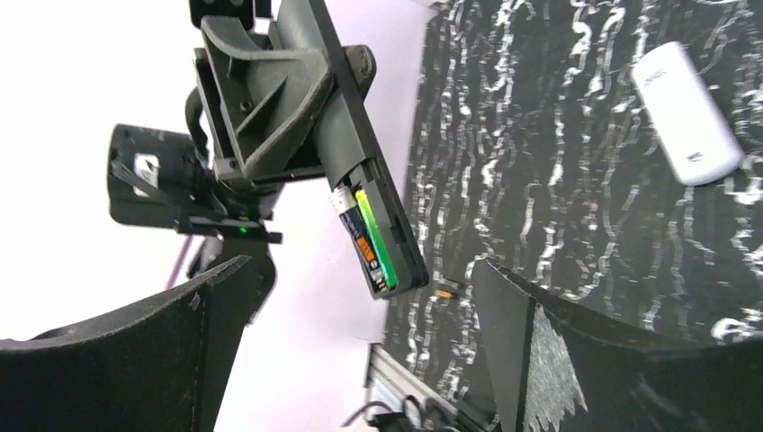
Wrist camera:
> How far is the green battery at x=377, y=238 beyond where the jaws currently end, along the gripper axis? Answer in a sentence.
Along where the gripper points, the separation between its tips and the green battery at x=377, y=238 is 0.6 inches.
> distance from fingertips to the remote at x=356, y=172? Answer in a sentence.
Measured at the fingertips, my distance to the remote at x=356, y=172 is 1.6 inches.
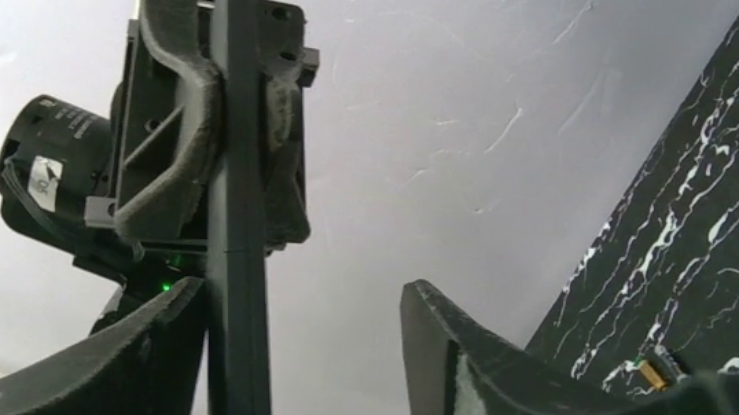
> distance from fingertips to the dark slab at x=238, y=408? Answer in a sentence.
Measured at the fingertips, my distance to the dark slab at x=238, y=408 is 1.5 inches.
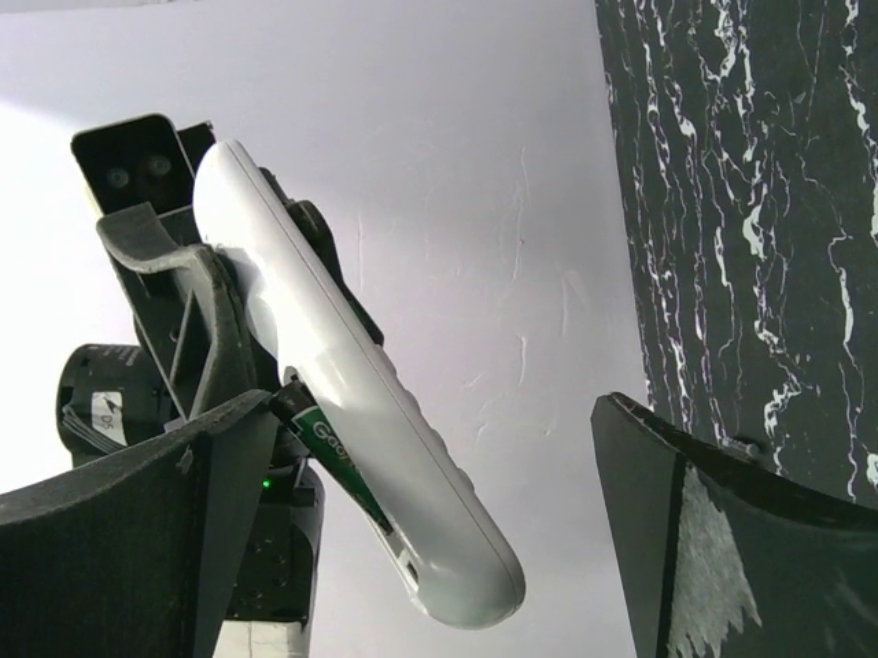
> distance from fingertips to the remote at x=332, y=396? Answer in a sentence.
Measured at the fingertips, my distance to the remote at x=332, y=396 is 1.0 inches.
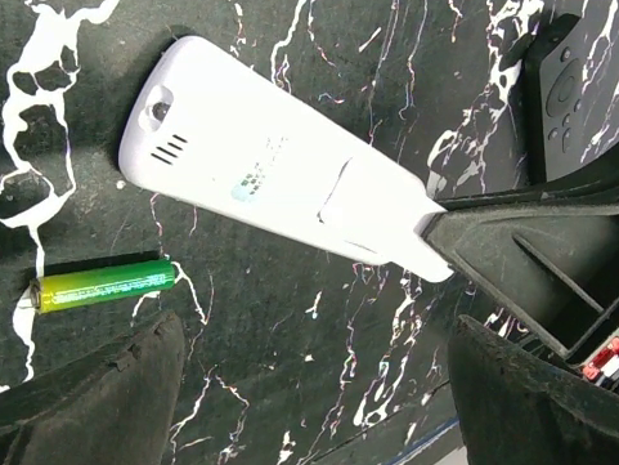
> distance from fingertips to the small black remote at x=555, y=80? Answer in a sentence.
Measured at the fingertips, my distance to the small black remote at x=555, y=80 is 8.5 inches.
